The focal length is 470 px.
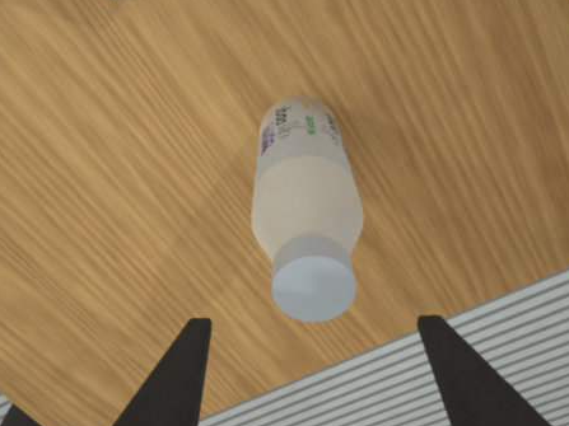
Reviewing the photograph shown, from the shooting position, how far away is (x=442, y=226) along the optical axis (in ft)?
1.111

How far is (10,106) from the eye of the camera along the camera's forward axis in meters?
0.289

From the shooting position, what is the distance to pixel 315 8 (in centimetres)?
26.1

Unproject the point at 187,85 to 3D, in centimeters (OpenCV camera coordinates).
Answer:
(-6.0, -7.8, 28.3)

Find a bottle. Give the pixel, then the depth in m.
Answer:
(306, 209), 0.186 m

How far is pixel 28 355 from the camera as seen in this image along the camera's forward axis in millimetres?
403

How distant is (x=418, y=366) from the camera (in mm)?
1735

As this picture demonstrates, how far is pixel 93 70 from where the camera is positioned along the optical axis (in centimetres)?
27.8

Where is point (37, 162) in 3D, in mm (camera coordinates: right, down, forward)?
(-167, -34, 309)

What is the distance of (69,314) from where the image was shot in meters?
0.380

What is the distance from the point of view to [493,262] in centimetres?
35.5
